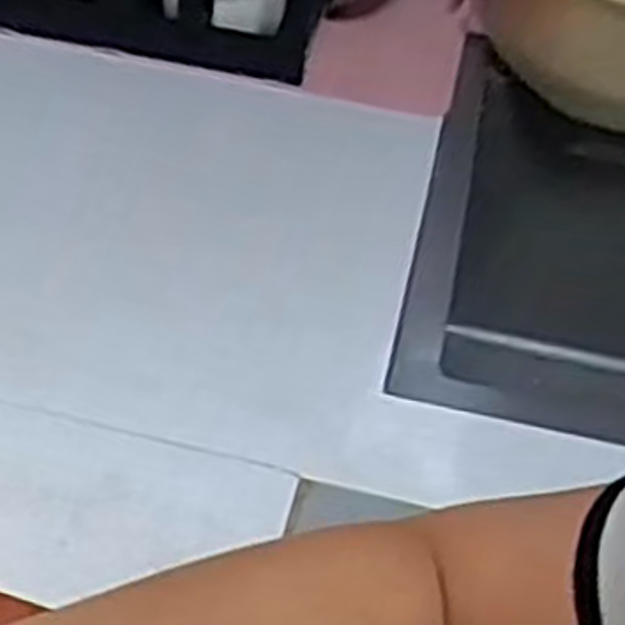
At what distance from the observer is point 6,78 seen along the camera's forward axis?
31.22 inches

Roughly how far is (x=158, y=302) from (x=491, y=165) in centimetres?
36.4

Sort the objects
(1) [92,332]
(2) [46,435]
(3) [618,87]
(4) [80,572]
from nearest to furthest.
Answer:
(4) [80,572] < (2) [46,435] < (1) [92,332] < (3) [618,87]

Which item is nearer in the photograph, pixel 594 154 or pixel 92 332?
pixel 92 332

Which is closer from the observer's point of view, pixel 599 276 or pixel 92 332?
pixel 92 332

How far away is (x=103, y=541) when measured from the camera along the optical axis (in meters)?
0.461

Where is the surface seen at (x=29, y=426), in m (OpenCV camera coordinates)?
(-0.125, 0.050, 0.510)

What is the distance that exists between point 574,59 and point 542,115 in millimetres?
56

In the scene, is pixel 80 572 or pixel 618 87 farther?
pixel 618 87

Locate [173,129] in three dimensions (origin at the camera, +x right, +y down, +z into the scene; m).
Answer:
(-0.088, -0.113, 0.756)

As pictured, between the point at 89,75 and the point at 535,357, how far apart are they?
419 millimetres

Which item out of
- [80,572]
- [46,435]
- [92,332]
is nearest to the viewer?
[80,572]

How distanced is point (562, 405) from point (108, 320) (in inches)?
18.76

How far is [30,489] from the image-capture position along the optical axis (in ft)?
1.570

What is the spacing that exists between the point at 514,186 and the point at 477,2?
0.161 m

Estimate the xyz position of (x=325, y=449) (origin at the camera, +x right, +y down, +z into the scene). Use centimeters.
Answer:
(0.6, 6.2, 53.3)

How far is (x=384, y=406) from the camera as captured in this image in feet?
1.848

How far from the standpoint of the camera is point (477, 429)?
563mm

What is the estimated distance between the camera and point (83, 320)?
1.919 feet

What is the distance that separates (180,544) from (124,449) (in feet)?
0.196

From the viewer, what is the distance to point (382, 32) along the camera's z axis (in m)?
0.938

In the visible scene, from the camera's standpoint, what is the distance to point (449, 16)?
0.958 m

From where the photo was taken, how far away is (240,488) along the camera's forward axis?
501 millimetres
